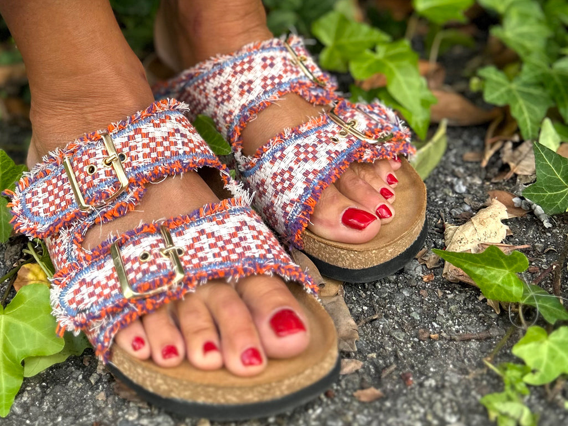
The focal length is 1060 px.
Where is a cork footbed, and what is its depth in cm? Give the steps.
Pixel: (235, 389)
Edge pixels: (139, 393), (338, 359)
Apparent size = √((338 − 139)² + (393 − 359)²) = 202 px
Real size ≈ 8.0 cm
Depth = focal length × real size ÷ apparent size = 1060 × 8.0 ÷ 202 = 42.0 cm
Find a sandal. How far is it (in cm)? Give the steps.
Pixel: (162, 262)
Edge pixels: (62, 148), (290, 407)
Apparent size = √((290 − 62)² + (407 − 148)²) = 345 px
Real size ≈ 14.7 cm
Depth = focal length × real size ÷ apparent size = 1060 × 14.7 ÷ 345 = 45.2 cm
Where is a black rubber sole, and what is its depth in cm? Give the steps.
Pixel: (233, 408)
Edge pixels: (114, 375), (338, 377)
Apparent size = √((338 − 114)² + (377 − 375)²) = 224 px
Real size ≈ 8.9 cm
Depth = focal length × real size ÷ apparent size = 1060 × 8.9 ÷ 224 = 42.1 cm
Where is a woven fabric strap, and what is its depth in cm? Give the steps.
Pixel: (157, 267)
Edge pixels: (52, 297), (276, 237)
Apparent size = √((276 − 52)² + (297 − 237)²) = 232 px
Real size ≈ 9.8 cm
Depth = focal length × real size ÷ apparent size = 1060 × 9.8 ÷ 232 = 44.8 cm
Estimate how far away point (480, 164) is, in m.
0.572
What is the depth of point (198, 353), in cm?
42.5
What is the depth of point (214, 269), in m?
0.441
